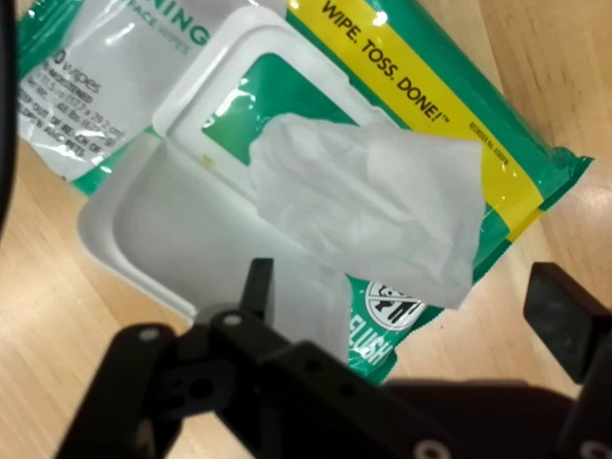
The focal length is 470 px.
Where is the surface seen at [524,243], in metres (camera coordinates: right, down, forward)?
(0.129, 0.008, 0.273)

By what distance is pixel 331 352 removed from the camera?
0.601ft

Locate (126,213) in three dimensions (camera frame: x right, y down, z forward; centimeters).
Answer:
(-5.6, -0.5, 14.9)

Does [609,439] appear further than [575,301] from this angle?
No

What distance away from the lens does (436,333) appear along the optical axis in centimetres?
28.5

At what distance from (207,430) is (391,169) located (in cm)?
20.9

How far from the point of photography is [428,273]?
16.8cm

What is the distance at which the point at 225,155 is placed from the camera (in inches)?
7.46

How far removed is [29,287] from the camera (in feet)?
0.818

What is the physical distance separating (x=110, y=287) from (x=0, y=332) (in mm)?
64

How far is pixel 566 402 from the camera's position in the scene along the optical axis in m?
0.091

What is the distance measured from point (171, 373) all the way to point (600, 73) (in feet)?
0.858

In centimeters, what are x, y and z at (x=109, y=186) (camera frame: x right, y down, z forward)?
(-6.2, -1.4, 14.9)

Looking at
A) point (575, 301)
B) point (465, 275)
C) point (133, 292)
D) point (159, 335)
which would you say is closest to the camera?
point (159, 335)

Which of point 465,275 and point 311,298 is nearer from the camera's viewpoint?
point 465,275

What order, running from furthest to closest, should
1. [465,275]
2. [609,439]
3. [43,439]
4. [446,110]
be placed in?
[43,439], [446,110], [465,275], [609,439]

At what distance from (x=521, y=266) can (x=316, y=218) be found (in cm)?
16.5

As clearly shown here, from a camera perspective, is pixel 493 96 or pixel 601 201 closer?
pixel 493 96

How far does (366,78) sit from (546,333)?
11.3 cm

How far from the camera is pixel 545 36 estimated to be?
0.237 meters

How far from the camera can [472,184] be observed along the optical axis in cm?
16.3

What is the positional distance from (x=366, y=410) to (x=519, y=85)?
8.68 inches

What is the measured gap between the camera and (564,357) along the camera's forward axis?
13.6 cm
